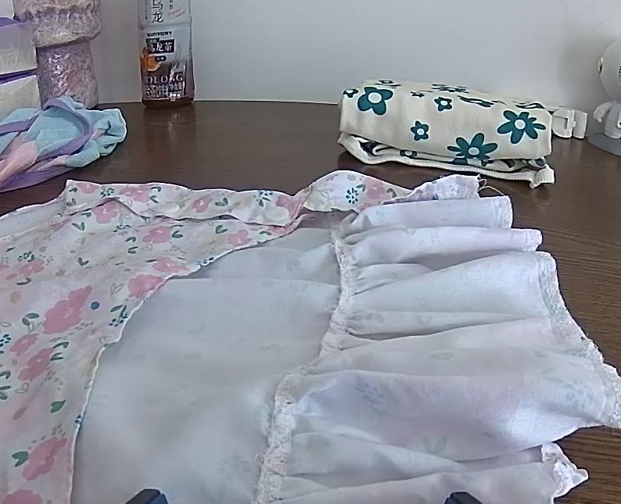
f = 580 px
need distance the spot at (95,90) to the spot at (374,214)
Give it in centimetres.
Answer:
Looks like 55 centimetres.
The spot at (276,461) is how far from the camera in centimetres?
Answer:
Roughly 16 centimetres.
camera to the spot at (349,393) distance pls
Give it in centimetres.
Answer:
About 17 centimetres from the camera.
depth from camera for the spot at (374,214)
Give it in centimetres.
Answer:
Depth: 31 centimetres.
Please report the distance between the lens and the spot at (95,90). Give it in centimetres.
Answer:
71 centimetres, roughly.
Find the distance between the spot at (213,176) and the camera. Give it in centimetres.
Answer:
About 43 centimetres.
Estimate the distance between the camera and the spot at (253,51). Give it in centimetres.
Answer:
Maybe 68 centimetres.
